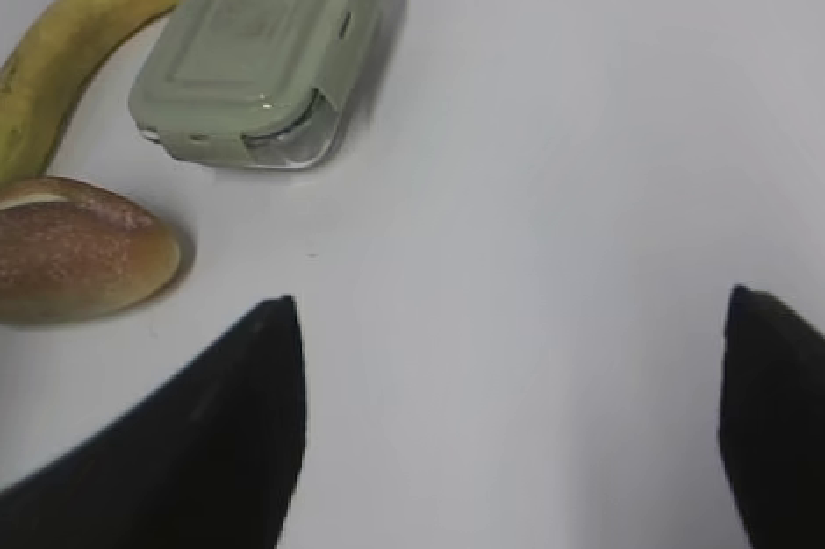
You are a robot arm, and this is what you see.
the lunch box near (255, 42) left-right relation to gripper = left
fingers to the lunch box near (255, 42) forward along the approach axis = 311 mm
